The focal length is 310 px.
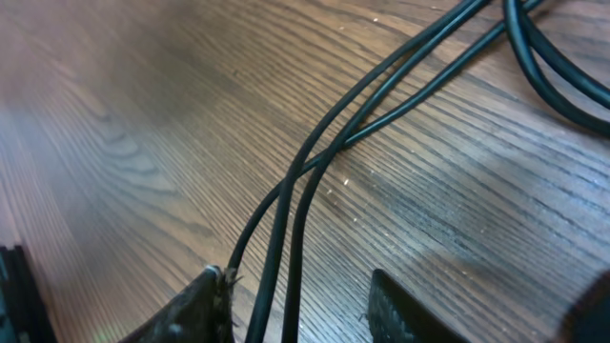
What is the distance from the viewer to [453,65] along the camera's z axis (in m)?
0.139

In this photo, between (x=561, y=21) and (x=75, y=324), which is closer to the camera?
(x=561, y=21)

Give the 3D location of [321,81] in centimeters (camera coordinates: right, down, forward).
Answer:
(1.1, -5.0, 17.6)

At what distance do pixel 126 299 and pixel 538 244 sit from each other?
0.273 meters

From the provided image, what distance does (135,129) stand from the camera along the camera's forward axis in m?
0.268

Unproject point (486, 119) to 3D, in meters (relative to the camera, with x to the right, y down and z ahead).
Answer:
(0.078, -0.021, 0.131)

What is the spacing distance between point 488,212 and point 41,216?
1.407 feet

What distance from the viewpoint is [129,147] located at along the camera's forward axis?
0.884 feet

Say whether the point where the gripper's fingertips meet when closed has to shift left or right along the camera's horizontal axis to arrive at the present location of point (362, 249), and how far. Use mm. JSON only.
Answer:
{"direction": "right", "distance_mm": 30}

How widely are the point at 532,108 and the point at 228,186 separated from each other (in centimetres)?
16.6

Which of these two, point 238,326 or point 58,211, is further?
point 58,211

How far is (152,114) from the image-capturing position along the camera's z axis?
25.7 centimetres

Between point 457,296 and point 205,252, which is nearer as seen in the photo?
point 457,296

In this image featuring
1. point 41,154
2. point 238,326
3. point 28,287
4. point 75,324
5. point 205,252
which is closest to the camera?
point 238,326

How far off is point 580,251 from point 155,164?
10.17 inches

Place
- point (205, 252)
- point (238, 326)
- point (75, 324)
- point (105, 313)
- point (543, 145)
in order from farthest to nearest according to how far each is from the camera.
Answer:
point (75, 324), point (105, 313), point (205, 252), point (238, 326), point (543, 145)

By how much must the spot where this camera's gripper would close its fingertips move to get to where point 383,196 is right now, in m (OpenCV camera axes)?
(0.039, -0.022, 0.055)

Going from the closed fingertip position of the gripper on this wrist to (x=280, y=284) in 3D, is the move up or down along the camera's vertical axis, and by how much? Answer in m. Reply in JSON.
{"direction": "down", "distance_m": 0.029}

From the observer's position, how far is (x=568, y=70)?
0.361 ft

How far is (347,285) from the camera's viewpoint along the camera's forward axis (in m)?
0.153

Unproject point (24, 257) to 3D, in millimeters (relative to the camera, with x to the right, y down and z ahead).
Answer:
(-316, 100, 348)

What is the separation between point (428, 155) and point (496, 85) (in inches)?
1.58

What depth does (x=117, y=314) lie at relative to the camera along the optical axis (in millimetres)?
247

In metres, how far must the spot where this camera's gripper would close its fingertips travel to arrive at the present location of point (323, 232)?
0.070

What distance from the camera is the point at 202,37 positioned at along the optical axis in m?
0.236

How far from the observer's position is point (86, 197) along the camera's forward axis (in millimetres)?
297
